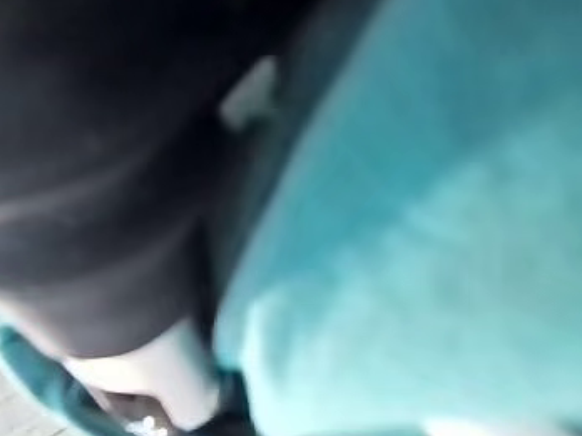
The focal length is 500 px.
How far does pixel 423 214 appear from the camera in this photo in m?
0.060

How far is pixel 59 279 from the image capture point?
66 mm

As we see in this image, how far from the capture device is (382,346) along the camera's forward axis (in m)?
0.068

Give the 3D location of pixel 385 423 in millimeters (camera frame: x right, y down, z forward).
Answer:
(15, 32, 77)

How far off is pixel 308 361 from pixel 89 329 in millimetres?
33

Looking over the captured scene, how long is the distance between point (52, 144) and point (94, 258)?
0.017m

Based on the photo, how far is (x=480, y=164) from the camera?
5.7 cm

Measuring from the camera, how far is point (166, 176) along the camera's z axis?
0.066 meters

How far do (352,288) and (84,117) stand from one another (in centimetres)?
3.7

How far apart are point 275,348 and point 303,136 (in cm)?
3.2

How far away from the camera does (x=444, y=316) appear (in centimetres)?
6.4

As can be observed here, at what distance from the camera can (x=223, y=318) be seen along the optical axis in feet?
0.256

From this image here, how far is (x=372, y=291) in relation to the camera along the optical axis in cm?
6.5

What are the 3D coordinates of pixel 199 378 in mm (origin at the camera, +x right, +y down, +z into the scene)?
(-17, 29, 90)

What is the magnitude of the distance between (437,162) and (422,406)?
0.037 metres

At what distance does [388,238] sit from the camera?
0.063 meters

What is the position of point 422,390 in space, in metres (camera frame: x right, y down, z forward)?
(0.019, 0.025, 0.071)
